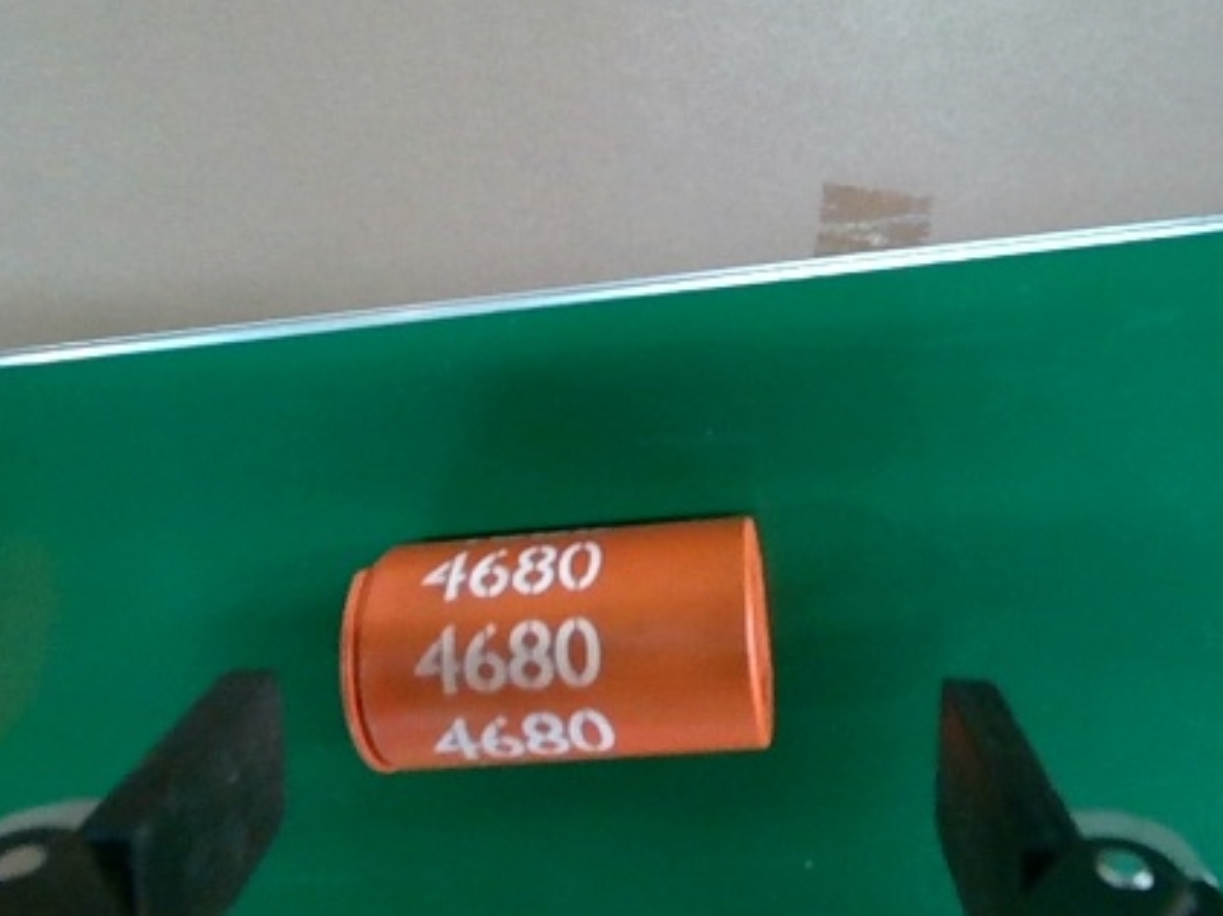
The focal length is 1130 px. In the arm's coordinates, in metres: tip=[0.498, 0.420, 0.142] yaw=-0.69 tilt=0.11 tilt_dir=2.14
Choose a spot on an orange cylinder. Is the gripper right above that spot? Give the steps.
Orange cylinder: pixel (592, 642)
Going straight down, the gripper lands at: (662, 594)
Offset right in the image ≈ -0.013 m
Offset up in the image ≈ -0.008 m
Image right, in the arm's axes = (cos(yaw), sin(yaw)) = (cos(-0.69), sin(-0.69)) = (0.771, -0.637)
Image up, in the arm's axes = (-sin(yaw), cos(yaw)) = (0.637, 0.771)
Move = offset right × image right + offset up × image up = -0.013 × (0.771, -0.637) + (-0.008) × (0.637, 0.771) = (-0.015, 0.002) m
Goal = tip + move = (0.498, 0.420) + (-0.015, 0.002) = (0.483, 0.422) m
Distance to move = √((-0.015)² + 0.002²) = 0.015 m
Lined up (within 0.02 m)? 0.015 < 0.02, so yes
